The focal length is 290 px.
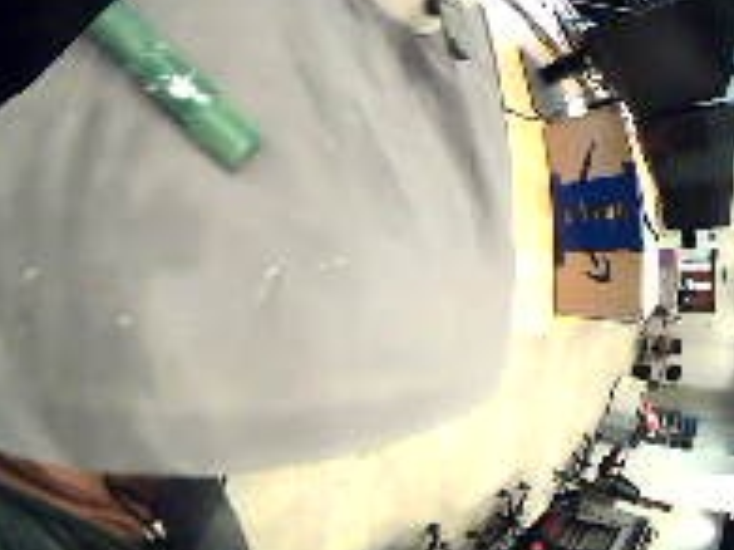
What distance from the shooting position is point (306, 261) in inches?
7.83

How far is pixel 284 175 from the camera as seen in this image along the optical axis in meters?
0.189

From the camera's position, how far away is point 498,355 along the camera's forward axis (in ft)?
1.082

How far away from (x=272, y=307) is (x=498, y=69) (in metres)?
0.539

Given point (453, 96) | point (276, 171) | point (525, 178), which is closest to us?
point (276, 171)

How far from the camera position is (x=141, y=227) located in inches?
5.44

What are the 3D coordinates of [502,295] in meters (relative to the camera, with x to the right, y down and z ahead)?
(0.161, 0.025, 0.332)

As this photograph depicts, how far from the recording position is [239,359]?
6.73 inches

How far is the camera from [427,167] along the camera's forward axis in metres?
0.261

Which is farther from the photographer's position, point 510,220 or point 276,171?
point 510,220

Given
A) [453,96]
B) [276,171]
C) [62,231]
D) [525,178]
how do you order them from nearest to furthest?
[62,231] → [276,171] → [453,96] → [525,178]

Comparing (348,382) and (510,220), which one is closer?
(348,382)

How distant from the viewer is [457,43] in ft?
0.665

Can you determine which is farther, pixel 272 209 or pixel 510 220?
pixel 510 220

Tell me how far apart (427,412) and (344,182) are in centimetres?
22.2

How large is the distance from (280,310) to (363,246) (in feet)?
0.264

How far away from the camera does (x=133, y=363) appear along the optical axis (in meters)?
0.134

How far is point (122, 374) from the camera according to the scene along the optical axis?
5.10 inches

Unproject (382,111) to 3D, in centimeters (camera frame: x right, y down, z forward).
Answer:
(1.6, -14.2, 23.3)

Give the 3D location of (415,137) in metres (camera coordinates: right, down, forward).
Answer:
(0.048, -0.126, 0.253)

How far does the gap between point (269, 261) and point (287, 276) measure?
0.055ft

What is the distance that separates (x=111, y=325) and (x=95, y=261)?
0.039m

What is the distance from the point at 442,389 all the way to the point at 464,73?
355 millimetres
